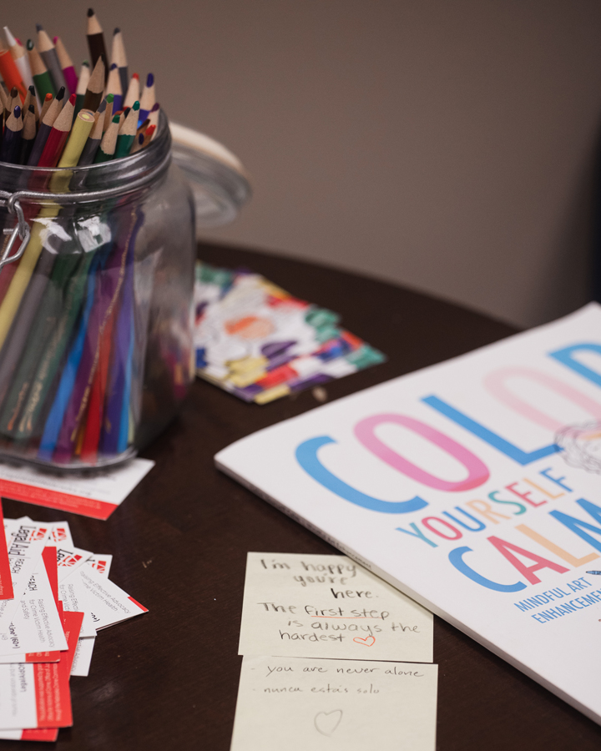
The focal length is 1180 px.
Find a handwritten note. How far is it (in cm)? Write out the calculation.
Location: (328, 611)
Endpoints: (244, 594), (431, 632)
Size in pixels = sqrt((431 - 244)^2 + (632 - 594)^2) = 191 px
Physical size: about 7.5 cm
Distance = focal length * physical size / size in pixels = 1180 * 7.5 / 191 = 46.3 cm
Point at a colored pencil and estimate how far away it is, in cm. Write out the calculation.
Location: (94, 338)
Endpoints: (59, 461), (132, 210)
Size in pixels = sqrt((132 - 59)^2 + (461 - 210)^2) = 261 px
Physical size: about 10.9 cm
Distance = focal length * physical size / size in pixels = 1180 * 10.9 / 261 = 49.3 cm
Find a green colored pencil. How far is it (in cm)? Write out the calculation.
Location: (39, 73)
Endpoints: (28, 39), (43, 99)
Size in pixels = sqrt((43 - 28)^2 + (99 - 39)^2) = 62 px
Physical size: about 2.6 cm
Distance = focal length * physical size / size in pixels = 1180 * 2.6 / 62 = 49.5 cm
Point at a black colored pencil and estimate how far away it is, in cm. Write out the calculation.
Location: (96, 42)
Endpoints: (87, 108), (90, 7)
Size in pixels = sqrt((90 - 87)^2 + (108 - 7)^2) = 101 px
Physical size: about 4.4 cm
Distance = focal length * physical size / size in pixels = 1180 * 4.4 / 101 = 51.4 cm
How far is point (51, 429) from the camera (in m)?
0.505
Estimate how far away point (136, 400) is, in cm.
52.0
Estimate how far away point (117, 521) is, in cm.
50.3
